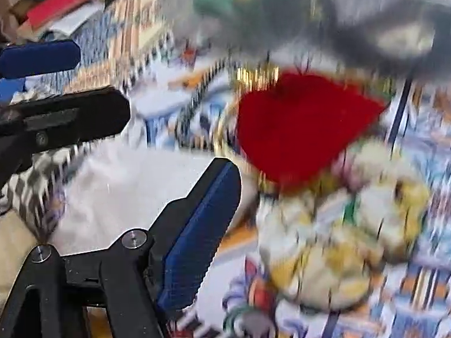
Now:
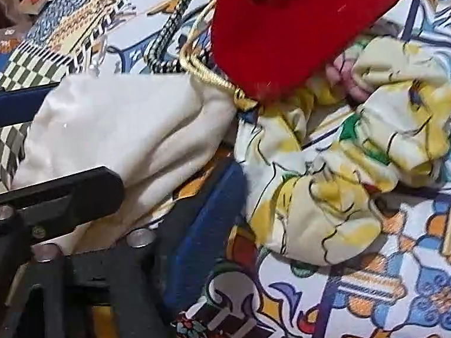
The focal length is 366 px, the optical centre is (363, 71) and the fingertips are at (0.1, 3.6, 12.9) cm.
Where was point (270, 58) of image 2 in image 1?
[287, 153]
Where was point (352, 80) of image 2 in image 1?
[351, 174]
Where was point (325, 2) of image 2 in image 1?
[331, 109]
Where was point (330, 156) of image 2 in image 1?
[335, 231]
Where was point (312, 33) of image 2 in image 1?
[321, 136]
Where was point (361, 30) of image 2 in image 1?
[358, 132]
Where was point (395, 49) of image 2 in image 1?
[384, 153]
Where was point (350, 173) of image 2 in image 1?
[349, 246]
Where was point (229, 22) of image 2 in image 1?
[253, 119]
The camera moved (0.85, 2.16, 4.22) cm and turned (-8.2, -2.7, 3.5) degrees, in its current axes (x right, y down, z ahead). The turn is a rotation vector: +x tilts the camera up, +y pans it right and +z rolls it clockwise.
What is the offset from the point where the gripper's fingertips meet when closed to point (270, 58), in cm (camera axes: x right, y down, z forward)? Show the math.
Same point in image 1: (287, 153)
Lens distortion: too large to triangulate
Depth: about 13.3 cm
Right of the camera = (x - centre x) * depth / focal length = (270 - 363) * 13.3 / 366 = -3.4 cm
Down from the camera = (y - centre y) * depth / focal length = (58 - 71) * 13.3 / 366 = -0.5 cm
Offset = (right, down, depth) - fingertips = (-3.4, -0.5, 13.3) - (0.1, 3.6, 12.9) = (-3.5, -4.1, 0.4) cm
Would the fingertips close on that exact spot? no
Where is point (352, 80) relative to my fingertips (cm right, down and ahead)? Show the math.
Same point in image 1: (351, 174)
Lens distortion: too large to triangulate
Depth: about 13.5 cm
Right of the camera = (x - centre x) * depth / focal length = (352 - 363) * 13.5 / 366 = -0.4 cm
Down from the camera = (y - centre y) * depth / focal length = (80 - 71) * 13.5 / 366 = 0.3 cm
Offset = (right, down, depth) - fingertips = (-0.4, 0.3, 13.5) - (0.1, 3.6, 12.9) = (-0.5, -3.3, 0.6) cm
Would the fingertips close on that exact spot? no
